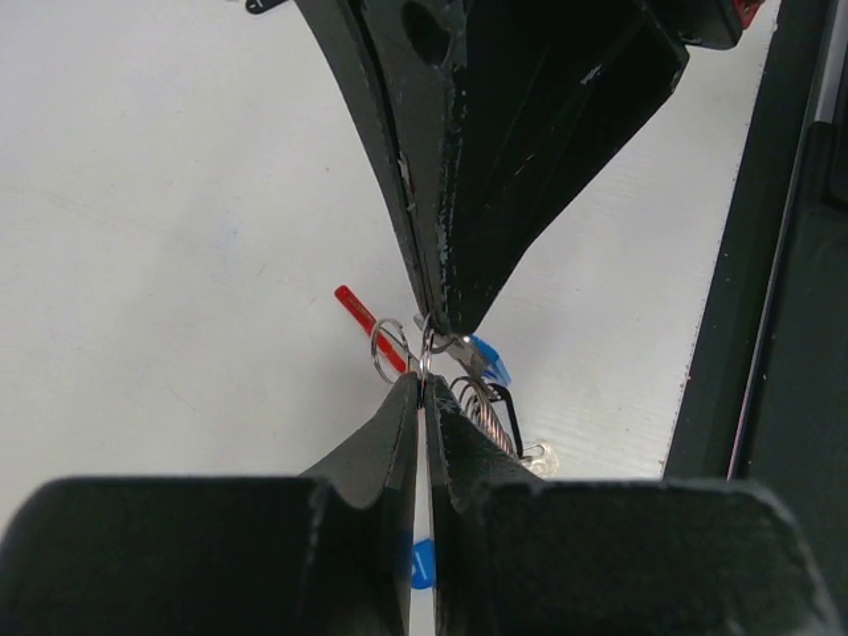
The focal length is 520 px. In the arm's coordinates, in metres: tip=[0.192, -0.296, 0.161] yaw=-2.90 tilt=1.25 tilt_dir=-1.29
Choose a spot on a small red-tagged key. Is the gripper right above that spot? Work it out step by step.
Small red-tagged key: pixel (346, 297)
Going straight down, the gripper lands at: (455, 453)
Gap right in the image ≈ -0.066 m
Gap up in the image ≈ 0.096 m
Image right, in the arm's axes = (cos(yaw), sin(yaw)) = (cos(-2.90), sin(-2.90)) = (-0.971, -0.239)
Image up, in the arm's axes = (-sin(yaw), cos(yaw)) = (0.239, -0.971)
Move = gap right * image right + gap up * image up = -0.066 * (-0.971, -0.239) + 0.096 * (0.239, -0.971) = (0.087, -0.077) m
Goal = tip + move = (0.192, -0.296) + (0.087, -0.077) = (0.279, -0.373) m
Distance to move = sqrt(0.087^2 + (-0.077)^2) = 0.116 m
Lined up (within 0.02 m)? 0.116 >= 0.02, so no
